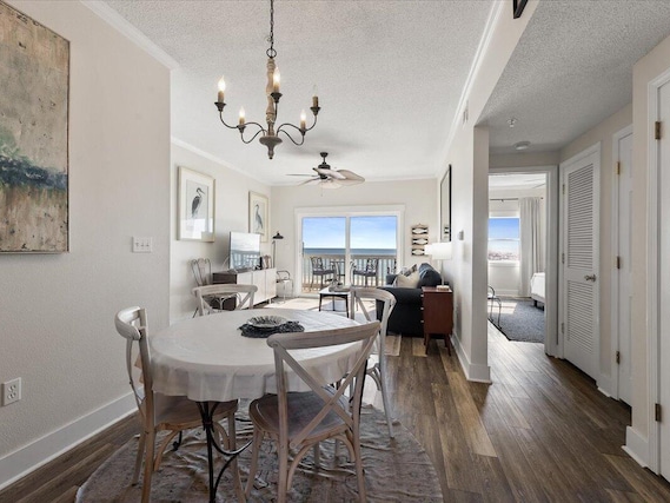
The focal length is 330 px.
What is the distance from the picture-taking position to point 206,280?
209 inches

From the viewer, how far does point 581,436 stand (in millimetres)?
2027

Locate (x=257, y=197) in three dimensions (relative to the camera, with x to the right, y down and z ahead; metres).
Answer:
(-1.65, -1.15, 6.99)

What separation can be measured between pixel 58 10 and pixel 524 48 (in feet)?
8.28

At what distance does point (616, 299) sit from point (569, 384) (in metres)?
0.82

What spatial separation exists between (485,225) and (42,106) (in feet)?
10.2

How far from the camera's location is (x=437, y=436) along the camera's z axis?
2011 millimetres

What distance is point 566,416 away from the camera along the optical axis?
7.48 feet

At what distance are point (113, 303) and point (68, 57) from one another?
146 cm

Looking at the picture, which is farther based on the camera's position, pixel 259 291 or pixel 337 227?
pixel 337 227

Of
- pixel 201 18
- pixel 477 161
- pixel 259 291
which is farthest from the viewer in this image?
pixel 259 291

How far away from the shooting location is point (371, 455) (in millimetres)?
1813

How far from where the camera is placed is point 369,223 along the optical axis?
24.3ft

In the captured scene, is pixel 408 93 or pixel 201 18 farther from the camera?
pixel 408 93

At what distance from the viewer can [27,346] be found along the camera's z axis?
5.56ft

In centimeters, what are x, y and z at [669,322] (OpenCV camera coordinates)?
(167, 35, 163)

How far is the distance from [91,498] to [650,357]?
2.84m

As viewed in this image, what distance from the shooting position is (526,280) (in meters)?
7.55

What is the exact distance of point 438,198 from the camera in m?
6.43

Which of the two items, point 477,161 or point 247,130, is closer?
point 477,161

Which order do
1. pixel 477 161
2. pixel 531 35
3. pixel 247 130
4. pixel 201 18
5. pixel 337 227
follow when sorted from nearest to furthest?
pixel 531 35
pixel 201 18
pixel 477 161
pixel 247 130
pixel 337 227

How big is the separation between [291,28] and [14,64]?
1.50 meters

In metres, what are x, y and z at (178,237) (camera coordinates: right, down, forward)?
(-2.24, -0.20, 4.72)
